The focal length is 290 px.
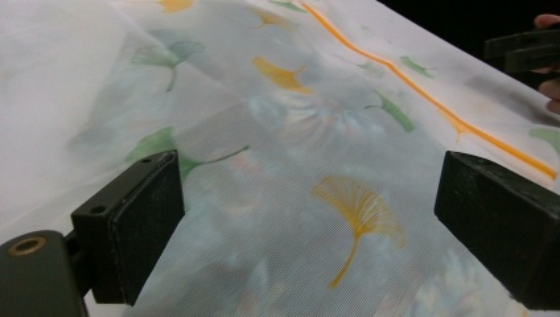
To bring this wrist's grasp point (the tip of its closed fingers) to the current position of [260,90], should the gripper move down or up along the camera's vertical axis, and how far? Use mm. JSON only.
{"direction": "up", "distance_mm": 58}

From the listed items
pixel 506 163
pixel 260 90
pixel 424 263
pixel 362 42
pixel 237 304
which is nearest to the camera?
pixel 237 304

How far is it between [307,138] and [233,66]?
0.318 ft

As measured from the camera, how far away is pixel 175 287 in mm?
138

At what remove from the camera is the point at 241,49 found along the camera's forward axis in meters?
0.270

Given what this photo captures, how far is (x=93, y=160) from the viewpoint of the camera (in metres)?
0.173

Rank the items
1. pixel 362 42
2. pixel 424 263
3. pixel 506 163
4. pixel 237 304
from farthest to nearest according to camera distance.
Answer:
pixel 362 42 → pixel 506 163 → pixel 424 263 → pixel 237 304

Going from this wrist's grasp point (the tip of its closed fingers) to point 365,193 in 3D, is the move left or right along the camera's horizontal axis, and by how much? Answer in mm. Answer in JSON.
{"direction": "right", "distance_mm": 48}

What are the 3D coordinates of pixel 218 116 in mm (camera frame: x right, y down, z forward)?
(-45, -31, 209)

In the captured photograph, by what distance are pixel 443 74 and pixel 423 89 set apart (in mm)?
72

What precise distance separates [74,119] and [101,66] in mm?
57

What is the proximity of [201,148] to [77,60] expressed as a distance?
0.132m

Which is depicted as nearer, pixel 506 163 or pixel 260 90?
pixel 260 90

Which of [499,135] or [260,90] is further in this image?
[499,135]

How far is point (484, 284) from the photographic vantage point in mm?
176

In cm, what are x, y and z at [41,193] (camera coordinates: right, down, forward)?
(-12.9, 1.9, 15.4)

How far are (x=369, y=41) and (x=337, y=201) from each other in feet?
1.003

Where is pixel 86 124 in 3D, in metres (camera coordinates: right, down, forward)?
(-0.129, -0.023, 0.190)

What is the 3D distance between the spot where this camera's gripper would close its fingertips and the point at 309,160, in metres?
0.089

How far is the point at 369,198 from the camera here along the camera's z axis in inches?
7.63

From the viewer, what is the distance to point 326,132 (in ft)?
0.725

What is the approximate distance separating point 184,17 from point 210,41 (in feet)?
0.184

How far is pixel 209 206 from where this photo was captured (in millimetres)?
166

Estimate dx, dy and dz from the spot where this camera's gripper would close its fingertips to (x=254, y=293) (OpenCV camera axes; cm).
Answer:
(-2.3, 6.4, 2.8)

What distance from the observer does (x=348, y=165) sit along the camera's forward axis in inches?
8.14

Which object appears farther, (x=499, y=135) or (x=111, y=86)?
(x=499, y=135)

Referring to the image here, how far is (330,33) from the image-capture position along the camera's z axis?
389 mm
